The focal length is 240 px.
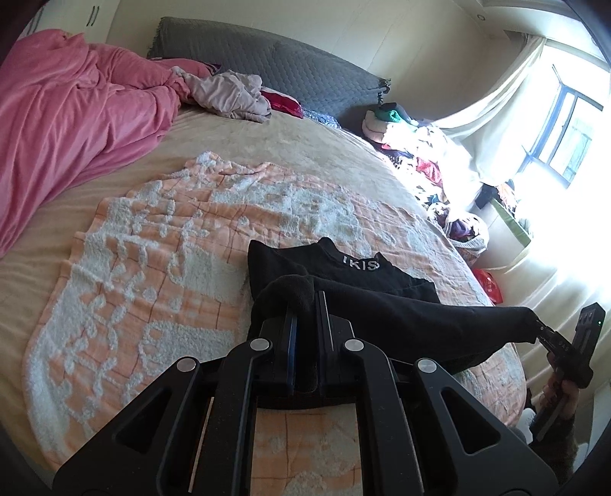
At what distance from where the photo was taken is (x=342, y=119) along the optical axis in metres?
1.897

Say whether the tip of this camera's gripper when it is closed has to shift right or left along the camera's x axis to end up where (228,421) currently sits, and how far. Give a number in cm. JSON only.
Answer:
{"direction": "left", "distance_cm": 1.9}

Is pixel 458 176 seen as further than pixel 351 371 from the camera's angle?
Yes

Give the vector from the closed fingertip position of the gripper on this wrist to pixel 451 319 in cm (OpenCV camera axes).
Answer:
(12.5, 3.0, 3.4)

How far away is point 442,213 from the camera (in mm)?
1576

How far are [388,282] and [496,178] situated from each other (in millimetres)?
2050

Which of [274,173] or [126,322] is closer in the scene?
[126,322]

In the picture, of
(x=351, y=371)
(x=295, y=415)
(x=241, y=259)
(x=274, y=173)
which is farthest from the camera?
(x=274, y=173)

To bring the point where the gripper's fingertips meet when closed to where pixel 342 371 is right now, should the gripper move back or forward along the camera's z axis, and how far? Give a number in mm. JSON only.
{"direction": "back", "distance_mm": 64}

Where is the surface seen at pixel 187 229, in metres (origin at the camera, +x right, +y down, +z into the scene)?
(-0.183, -0.021, 0.333)

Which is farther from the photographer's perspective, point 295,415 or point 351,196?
point 351,196

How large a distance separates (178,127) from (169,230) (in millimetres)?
588

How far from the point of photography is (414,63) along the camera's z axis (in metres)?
1.723

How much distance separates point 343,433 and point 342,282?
23.4 centimetres

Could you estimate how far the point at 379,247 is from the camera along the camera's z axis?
545mm

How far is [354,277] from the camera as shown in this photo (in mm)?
398

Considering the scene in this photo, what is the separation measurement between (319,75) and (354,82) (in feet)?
1.061

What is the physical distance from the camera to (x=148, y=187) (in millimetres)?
361

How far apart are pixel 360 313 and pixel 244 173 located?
0.487m

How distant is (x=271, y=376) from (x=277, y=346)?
1.4 cm

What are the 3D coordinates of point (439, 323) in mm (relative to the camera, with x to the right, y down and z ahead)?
(108, 64, 158)

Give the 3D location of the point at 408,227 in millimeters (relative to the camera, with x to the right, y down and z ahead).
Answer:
(330, -50, 702)

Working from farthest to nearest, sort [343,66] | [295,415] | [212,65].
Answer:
[343,66], [212,65], [295,415]

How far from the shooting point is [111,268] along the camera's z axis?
0.763 ft

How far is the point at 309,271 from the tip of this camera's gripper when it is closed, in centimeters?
22.9

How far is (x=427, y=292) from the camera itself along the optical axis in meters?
0.442

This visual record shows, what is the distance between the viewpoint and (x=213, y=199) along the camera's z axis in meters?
0.404
